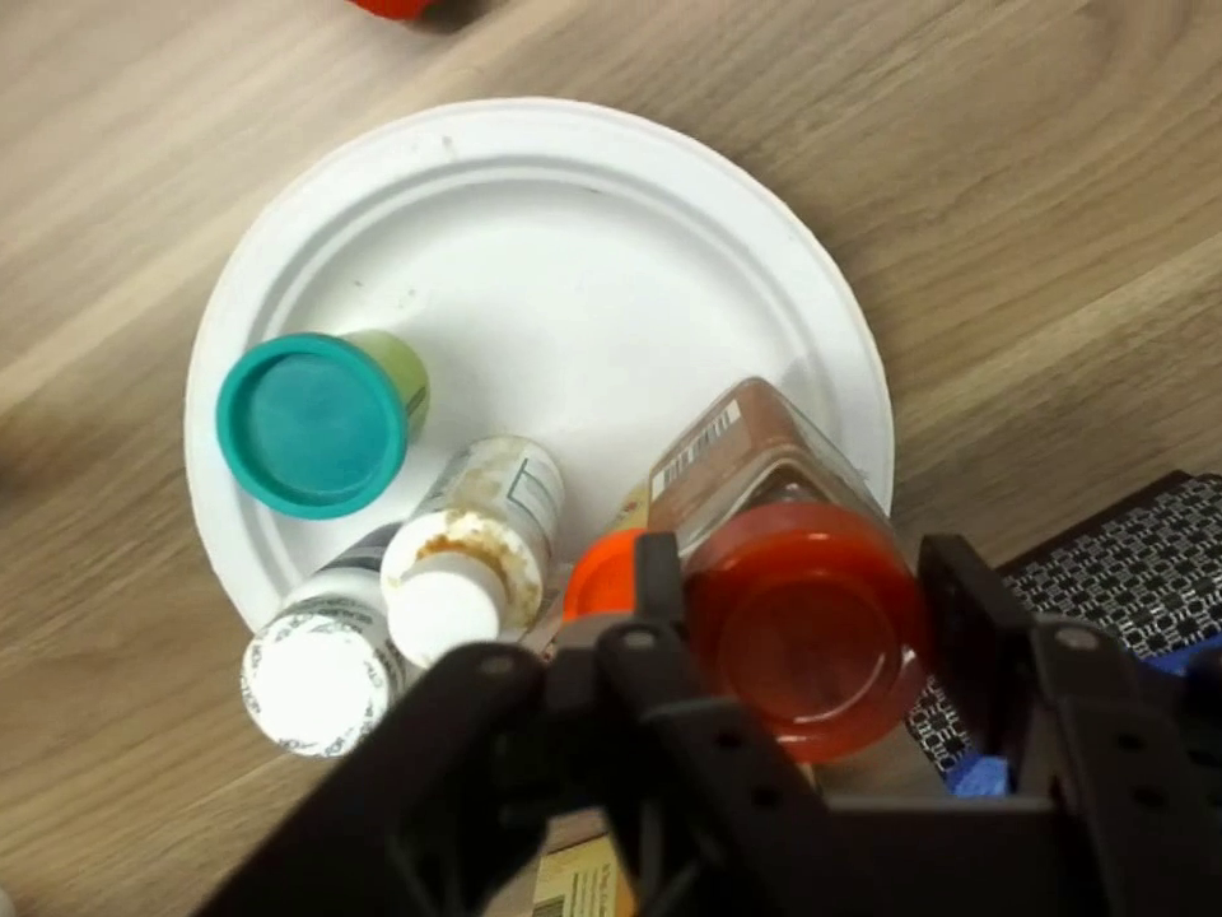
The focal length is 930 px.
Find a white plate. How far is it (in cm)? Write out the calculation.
Position in the image: (597, 278)
Endpoints: (186, 399), (838, 271)
Apparent span = √((838 - 186)² + (399 - 271)²) = 664 px
True span ≈ 20.2 cm
Distance from the camera = focal length × true span / apparent span = 930 × 20.2 / 664 = 28.3 cm
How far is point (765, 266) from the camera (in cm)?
26.6
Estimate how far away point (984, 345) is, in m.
0.290
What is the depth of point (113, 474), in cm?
31.8
